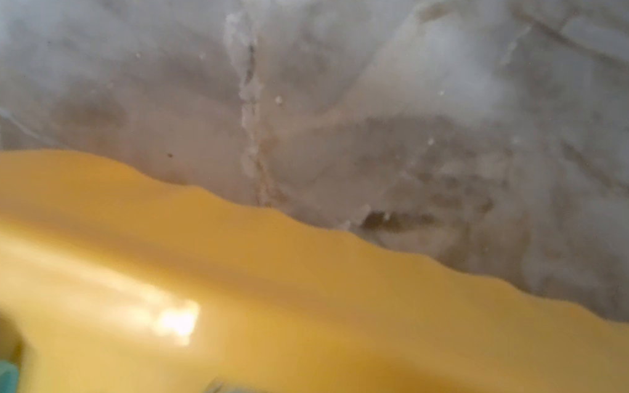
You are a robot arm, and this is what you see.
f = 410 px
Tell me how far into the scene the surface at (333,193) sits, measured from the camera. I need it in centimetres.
9.3 centimetres.
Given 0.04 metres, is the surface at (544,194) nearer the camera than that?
No.
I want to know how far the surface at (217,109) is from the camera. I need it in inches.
3.5 inches.
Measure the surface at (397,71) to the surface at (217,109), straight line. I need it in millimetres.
40 millimetres.
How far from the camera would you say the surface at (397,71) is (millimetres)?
87 millimetres.
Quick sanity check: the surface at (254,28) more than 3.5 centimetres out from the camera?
Yes.
